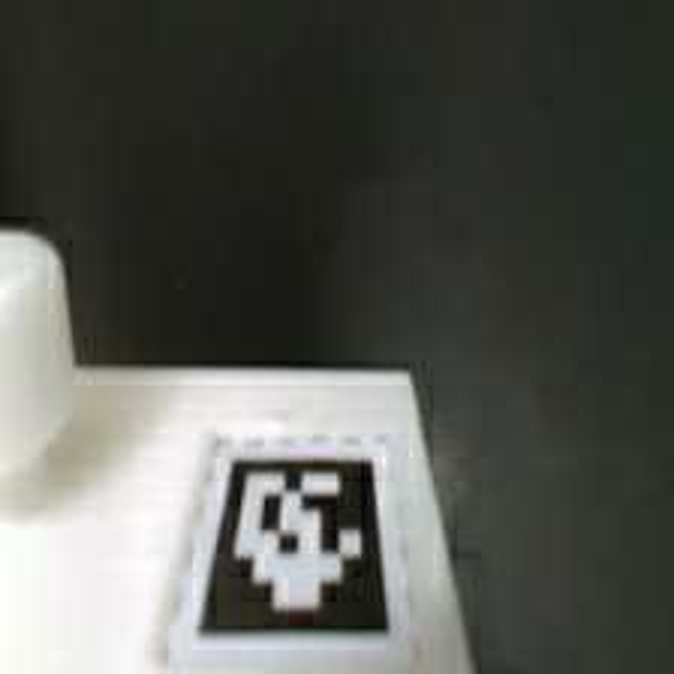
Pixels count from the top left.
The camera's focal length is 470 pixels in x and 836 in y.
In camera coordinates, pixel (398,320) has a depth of 0.132 m.
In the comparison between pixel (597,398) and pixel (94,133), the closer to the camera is pixel (94,133).
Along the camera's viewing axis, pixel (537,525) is 0.149 m out.
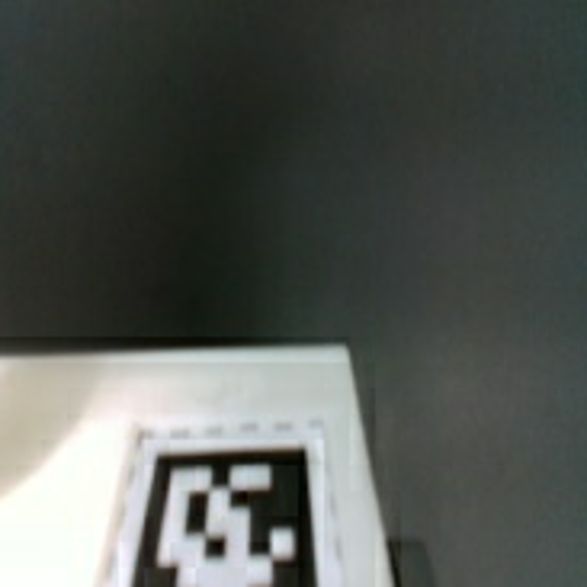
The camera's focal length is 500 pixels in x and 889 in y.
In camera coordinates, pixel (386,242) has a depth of 0.131 m.
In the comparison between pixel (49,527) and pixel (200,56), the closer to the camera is pixel (49,527).
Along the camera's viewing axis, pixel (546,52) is 0.125 m out.
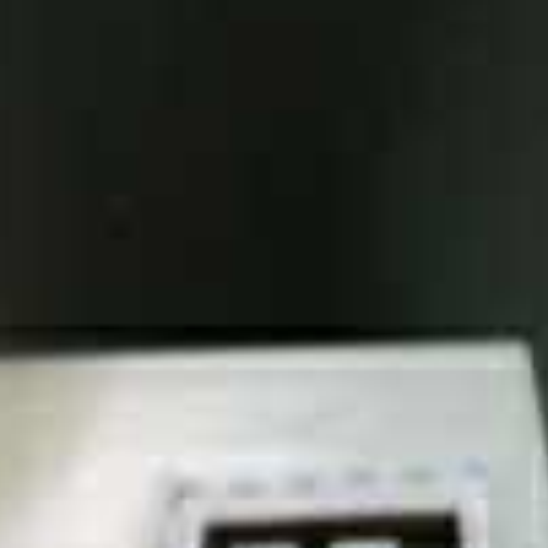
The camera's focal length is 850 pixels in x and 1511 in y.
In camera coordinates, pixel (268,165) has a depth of 0.129 m.
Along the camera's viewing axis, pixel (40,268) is 0.137 m out.
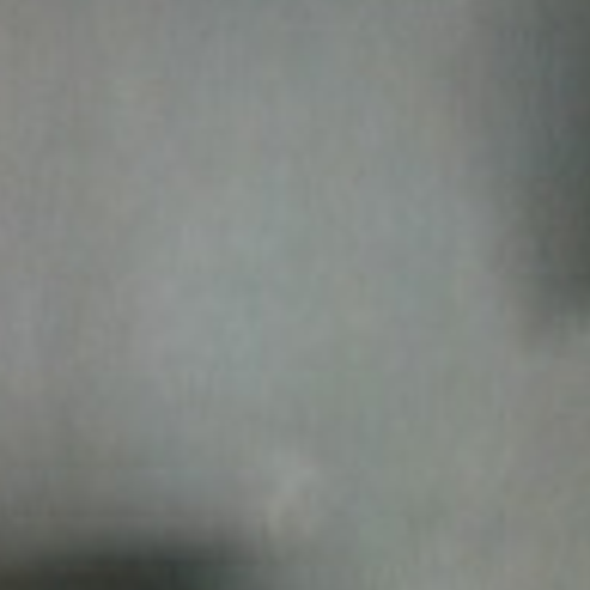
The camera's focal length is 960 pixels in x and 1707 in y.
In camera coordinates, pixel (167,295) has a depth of 0.087 m.
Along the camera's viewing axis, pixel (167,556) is 0.097 m out.
